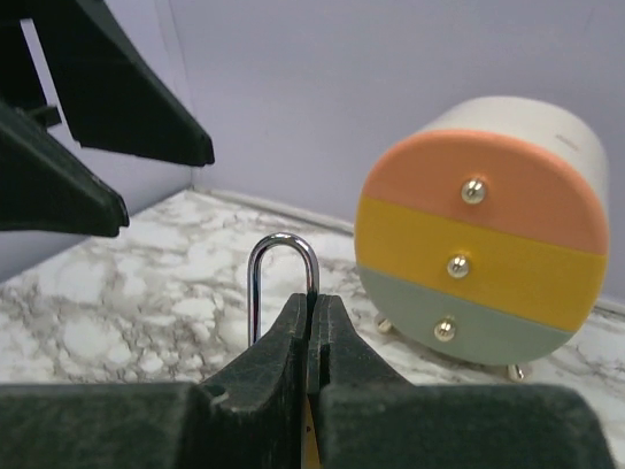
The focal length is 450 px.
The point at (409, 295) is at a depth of 46.0 centimetres.
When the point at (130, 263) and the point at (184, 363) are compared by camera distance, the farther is the point at (130, 263).
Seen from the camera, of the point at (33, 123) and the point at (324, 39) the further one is the point at (324, 39).
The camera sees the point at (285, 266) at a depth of 65.0 centimetres.
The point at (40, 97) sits 21.1 centimetres from the camera.
